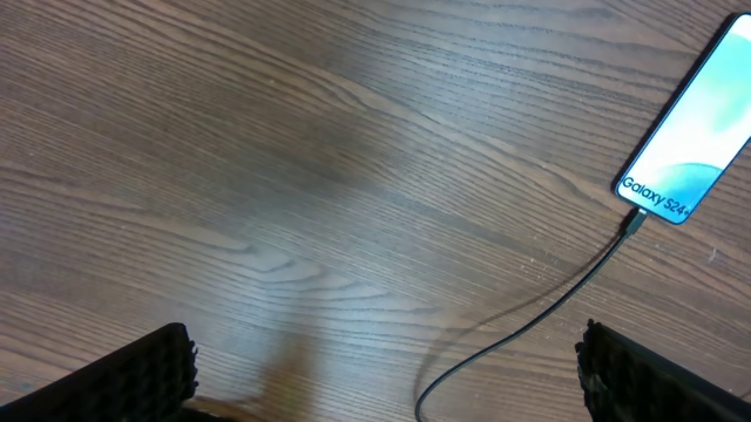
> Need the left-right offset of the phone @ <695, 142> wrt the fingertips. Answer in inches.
right 10.3 in
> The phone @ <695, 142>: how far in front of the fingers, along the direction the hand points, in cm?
approx. 23.3 cm
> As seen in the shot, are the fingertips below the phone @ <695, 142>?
yes
